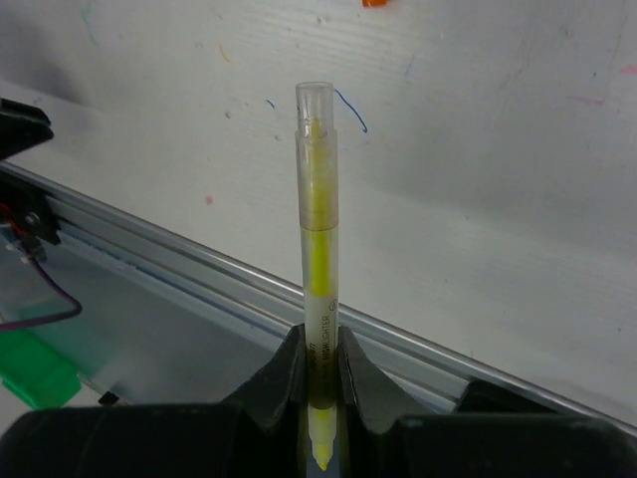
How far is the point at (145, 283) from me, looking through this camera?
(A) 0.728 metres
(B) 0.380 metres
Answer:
(B)
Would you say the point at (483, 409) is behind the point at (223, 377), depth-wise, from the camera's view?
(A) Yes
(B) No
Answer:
(B)
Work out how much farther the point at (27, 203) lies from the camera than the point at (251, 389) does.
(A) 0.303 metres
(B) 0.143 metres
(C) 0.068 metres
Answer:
(A)
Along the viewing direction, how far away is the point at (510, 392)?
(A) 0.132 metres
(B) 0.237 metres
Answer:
(B)
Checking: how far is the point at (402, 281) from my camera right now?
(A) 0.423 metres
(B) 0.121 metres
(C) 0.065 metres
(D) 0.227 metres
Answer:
(D)
